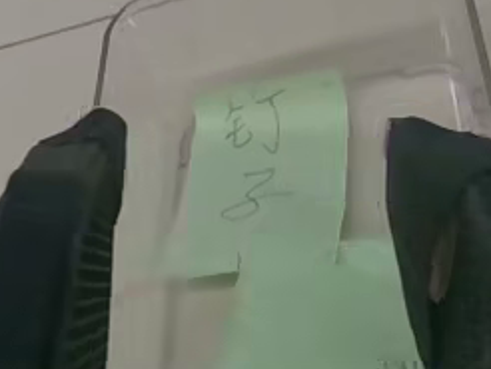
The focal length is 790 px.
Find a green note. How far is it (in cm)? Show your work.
Location: (270, 138)
Edge pixels: (188, 175), (344, 175)
Size in the image = 344 − 188 = 156 px
Physical size ≈ 4.8 cm
Distance = focal length × physical size / size in the image = 790 × 4.8 / 156 = 24.3 cm
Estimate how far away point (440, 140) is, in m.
0.091
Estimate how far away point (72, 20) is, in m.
0.318
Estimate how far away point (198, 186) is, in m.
0.238
